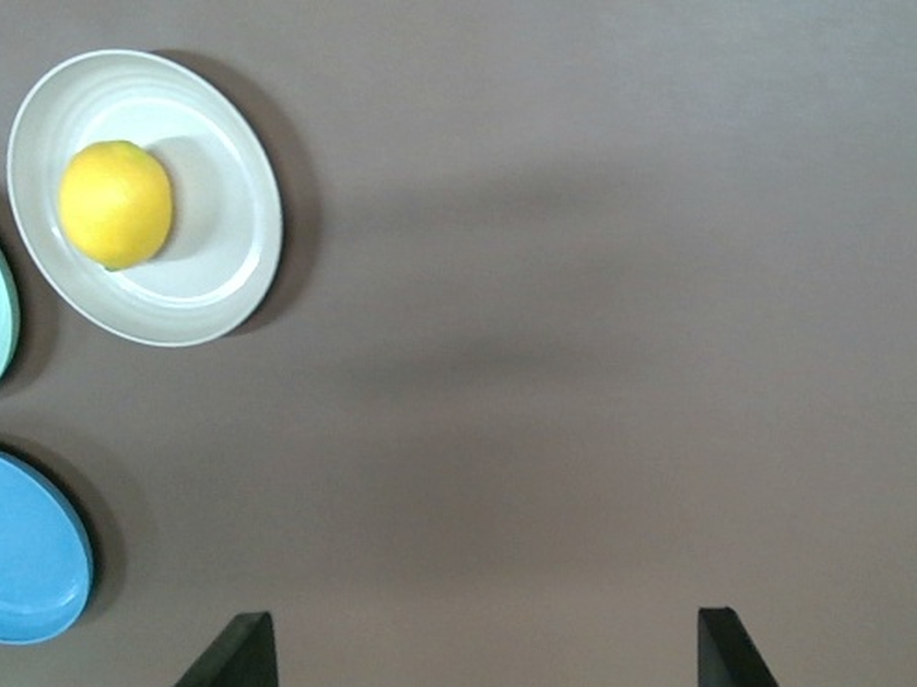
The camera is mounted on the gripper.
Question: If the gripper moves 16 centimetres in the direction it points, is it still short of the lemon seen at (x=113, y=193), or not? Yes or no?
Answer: Yes

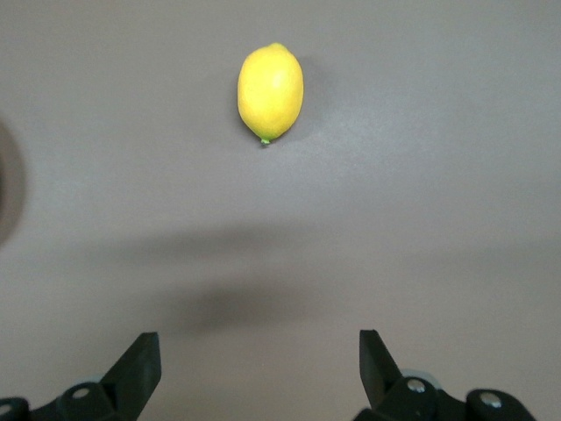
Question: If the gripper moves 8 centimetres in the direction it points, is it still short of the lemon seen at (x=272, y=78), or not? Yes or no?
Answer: Yes

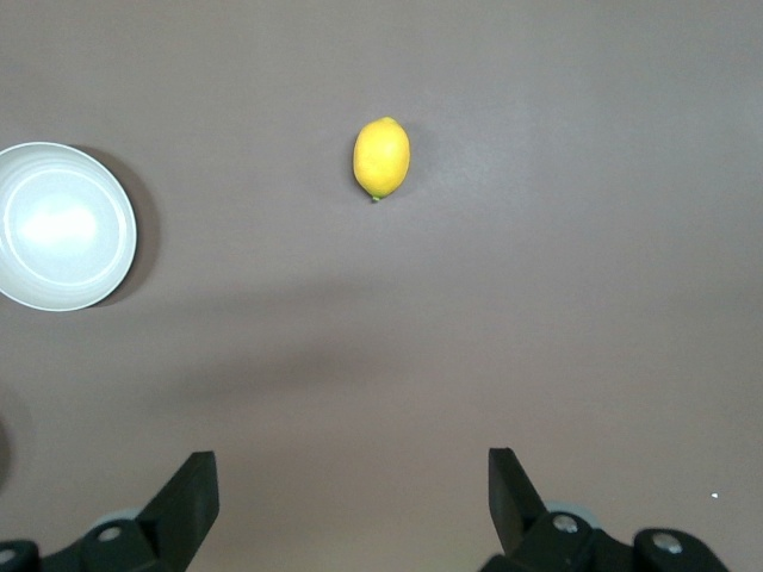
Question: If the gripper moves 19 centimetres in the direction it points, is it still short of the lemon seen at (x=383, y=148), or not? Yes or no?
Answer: Yes

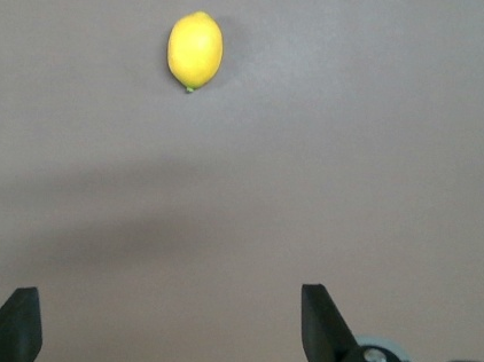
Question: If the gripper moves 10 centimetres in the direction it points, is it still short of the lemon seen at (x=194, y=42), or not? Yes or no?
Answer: Yes

